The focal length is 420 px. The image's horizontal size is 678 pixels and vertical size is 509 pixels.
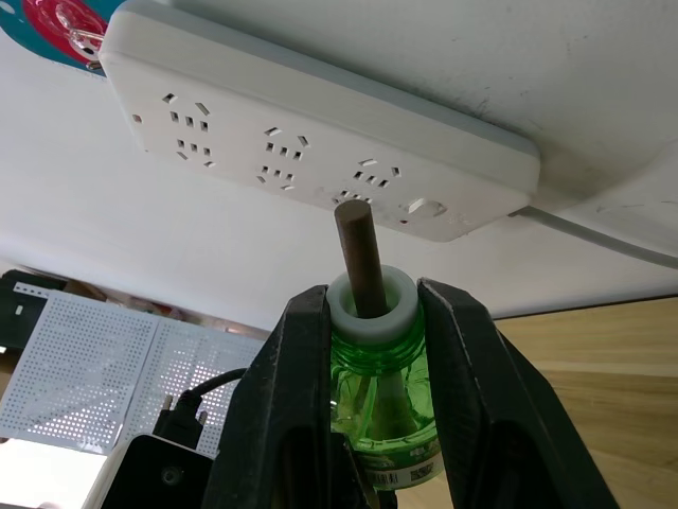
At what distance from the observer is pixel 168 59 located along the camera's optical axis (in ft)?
0.472

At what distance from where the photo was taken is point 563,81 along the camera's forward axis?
5.92 inches

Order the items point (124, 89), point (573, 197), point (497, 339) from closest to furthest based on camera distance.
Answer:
point (497, 339)
point (124, 89)
point (573, 197)

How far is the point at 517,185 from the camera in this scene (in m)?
0.177

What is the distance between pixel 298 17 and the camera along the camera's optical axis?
0.478 feet

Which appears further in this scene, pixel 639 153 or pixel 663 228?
pixel 663 228

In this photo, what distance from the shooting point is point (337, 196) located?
21.4 cm

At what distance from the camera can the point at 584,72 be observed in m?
0.145

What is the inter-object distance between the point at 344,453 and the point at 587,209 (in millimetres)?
200

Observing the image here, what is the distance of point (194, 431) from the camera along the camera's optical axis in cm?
18.6

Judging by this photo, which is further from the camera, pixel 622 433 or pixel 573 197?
pixel 622 433

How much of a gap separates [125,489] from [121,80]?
0.495 feet

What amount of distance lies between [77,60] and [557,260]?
1.040 feet

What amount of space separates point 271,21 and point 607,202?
0.618 ft

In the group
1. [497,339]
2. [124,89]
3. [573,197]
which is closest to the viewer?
[497,339]

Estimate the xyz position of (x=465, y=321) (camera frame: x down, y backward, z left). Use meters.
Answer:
(0.012, -0.075, -0.023)

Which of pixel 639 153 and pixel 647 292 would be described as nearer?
pixel 639 153

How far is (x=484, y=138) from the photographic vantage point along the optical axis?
17.2 cm

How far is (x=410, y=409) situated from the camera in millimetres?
96

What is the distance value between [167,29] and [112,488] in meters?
0.166

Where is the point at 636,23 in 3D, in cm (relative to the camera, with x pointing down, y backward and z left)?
(-7.1, -12.4, -9.1)

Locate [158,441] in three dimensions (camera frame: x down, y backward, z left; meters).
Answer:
(0.074, -0.164, 0.072)

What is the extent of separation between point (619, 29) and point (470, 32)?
4.5 centimetres
